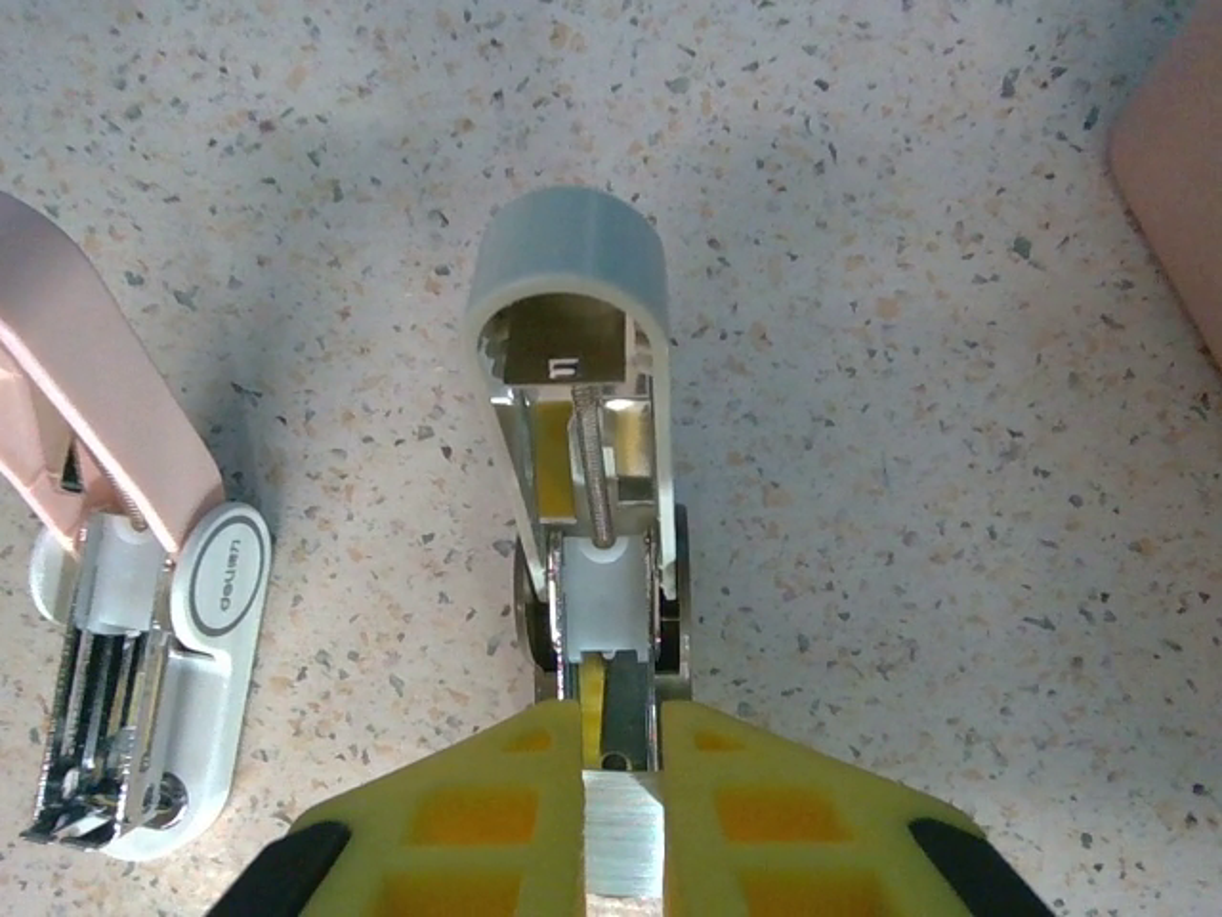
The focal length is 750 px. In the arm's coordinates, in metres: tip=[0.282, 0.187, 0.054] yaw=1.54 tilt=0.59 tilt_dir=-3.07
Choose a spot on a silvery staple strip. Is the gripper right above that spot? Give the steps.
Silvery staple strip: pixel (621, 841)
Where the gripper would land: (632, 713)
Error right in the picture ≈ -0.001 m
Error up in the picture ≈ -0.018 m
Picture right, in the arm's axes = (cos(yaw), sin(yaw)) = (cos(1.54), sin(1.54)) = (0.031, 1.000)
Picture up, in the arm's axes = (-sin(yaw), cos(yaw)) = (-1.000, 0.031)
Move = error right × picture right + error up × picture up = -0.001 × (0.031, 1.000) + (-0.018) × (-1.000, 0.031) = (0.018, -0.002) m
New position = tip + move = (0.282, 0.187) + (0.018, -0.002) = (0.300, 0.185) m
Distance to move = √(0.018² + (-0.002)²) = 0.018 m
Lined up (within 0.02 m)? 0.018 < 0.02, so yes
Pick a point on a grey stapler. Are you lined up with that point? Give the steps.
Grey stapler: pixel (583, 449)
Where the gripper would land: (632, 713)
Error right in the picture ≈ -0.004 m
Error up in the picture ≈ 0.037 m
Picture right, in the arm's axes = (cos(yaw), sin(yaw)) = (cos(1.54), sin(1.54)) = (0.031, 1.000)
Picture up, in the arm's axes = (-sin(yaw), cos(yaw)) = (-1.000, 0.031)
Move = error right × picture right + error up × picture up = -0.004 × (0.031, 1.000) + 0.037 × (-1.000, 0.031) = (-0.037, -0.003) m
New position = tip + move = (0.282, 0.187) + (-0.037, -0.003) = (0.245, 0.184) m
Distance to move = √((-0.037)² + (-0.003)²) = 0.037 m
Lined up (within 0.02 m)? 0.037 ≥ 0.02, so no
